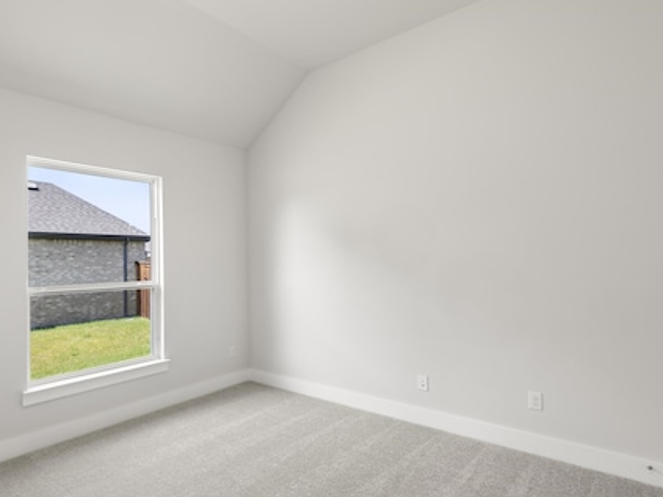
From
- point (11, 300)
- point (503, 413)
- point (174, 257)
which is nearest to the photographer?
point (11, 300)

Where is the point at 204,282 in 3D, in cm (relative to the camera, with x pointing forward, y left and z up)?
(393, 126, -34)

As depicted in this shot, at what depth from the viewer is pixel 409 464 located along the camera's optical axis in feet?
8.77

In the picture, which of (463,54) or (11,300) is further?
(463,54)

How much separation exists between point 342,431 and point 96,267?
232cm

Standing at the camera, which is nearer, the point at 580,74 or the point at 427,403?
the point at 580,74

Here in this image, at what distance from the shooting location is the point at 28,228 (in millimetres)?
2703

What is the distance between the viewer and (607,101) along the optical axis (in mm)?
2704

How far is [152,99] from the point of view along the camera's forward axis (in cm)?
325

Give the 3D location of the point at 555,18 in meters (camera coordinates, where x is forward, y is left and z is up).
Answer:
(2.85, -1.37, 1.44)

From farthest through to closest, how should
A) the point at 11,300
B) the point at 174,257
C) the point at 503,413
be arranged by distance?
the point at 174,257 > the point at 503,413 > the point at 11,300

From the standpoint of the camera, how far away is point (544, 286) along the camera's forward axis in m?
2.88

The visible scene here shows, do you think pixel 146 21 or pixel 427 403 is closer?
pixel 146 21

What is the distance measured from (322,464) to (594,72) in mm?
2895

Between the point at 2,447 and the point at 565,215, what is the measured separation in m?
3.88

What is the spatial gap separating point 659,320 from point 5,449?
402 centimetres

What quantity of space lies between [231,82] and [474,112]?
6.47 feet

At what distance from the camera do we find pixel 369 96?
141 inches

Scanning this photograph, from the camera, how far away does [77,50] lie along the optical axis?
261cm

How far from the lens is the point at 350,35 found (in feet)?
11.1

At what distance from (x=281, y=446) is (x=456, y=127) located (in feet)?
8.44

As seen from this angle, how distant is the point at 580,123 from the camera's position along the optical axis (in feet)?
9.11

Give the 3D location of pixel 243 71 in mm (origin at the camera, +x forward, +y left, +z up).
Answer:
(3530, 775, 1519)
